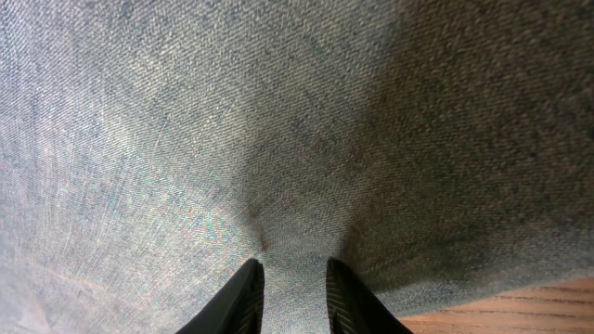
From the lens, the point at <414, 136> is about 0.068 m away.
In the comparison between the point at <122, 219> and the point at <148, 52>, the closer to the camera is the point at <148, 52>.
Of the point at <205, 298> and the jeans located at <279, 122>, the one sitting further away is the point at <205, 298>.
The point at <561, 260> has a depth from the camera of 0.074 m.
